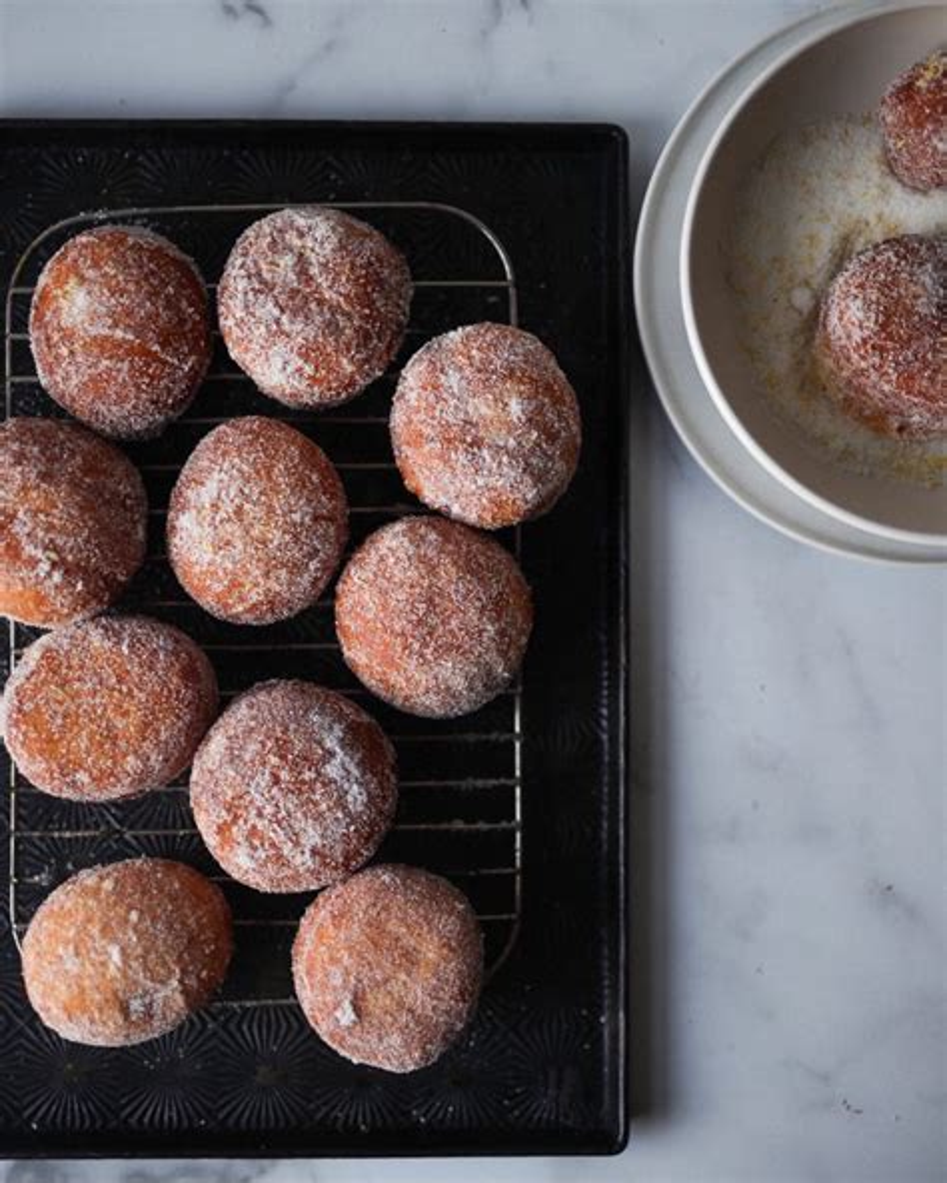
How far is the sugar-coated doughnut at column 390, row 966 from where the picture was taken? -> Roughly 762 millimetres.
What's the z-distance of the round doughnut at column 120, row 330 from the camera? -> Roughly 762 millimetres.
Can you estimate how far the round doughnut at column 120, row 330 is from the sugar-coated doughnut at column 390, row 966? -> Roughly 261 millimetres.
Along the viewing direction, how far away is the spot at column 562, row 160? -> Roughly 840 millimetres.
How far does the camera sit from the spot at column 290, row 22? -> Roughly 854 millimetres.
How far from the camera would you say the spot at column 816, row 886 is? -> Roughly 858 millimetres.
Camera-to-spot at column 940, row 142 range? -> Roughly 788 millimetres.
